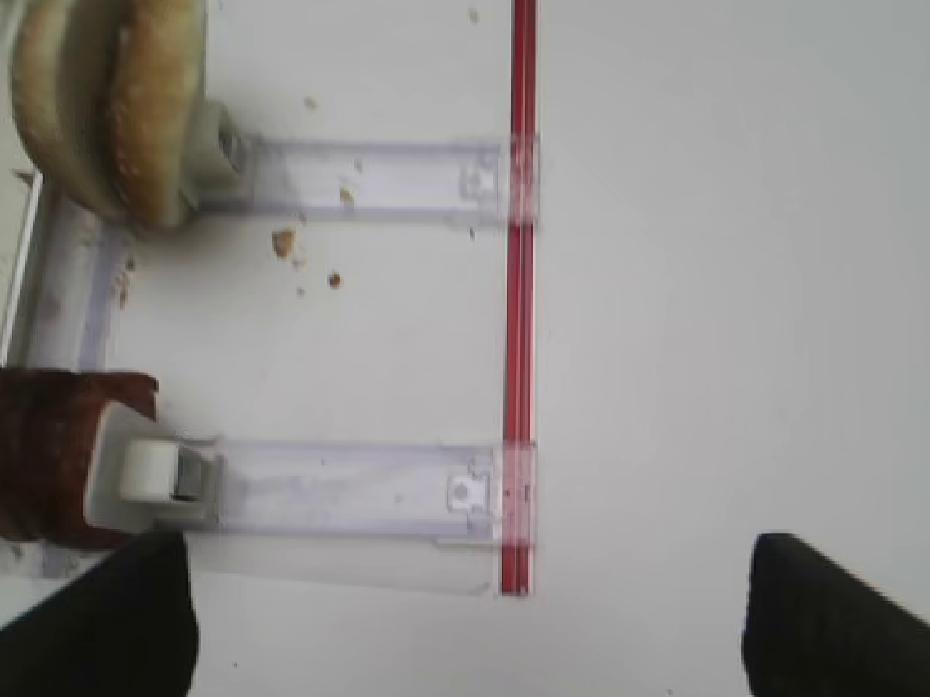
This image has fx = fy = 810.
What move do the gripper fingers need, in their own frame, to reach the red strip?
right: 2.5 cm, up: 7.1 cm, forward: 27.8 cm
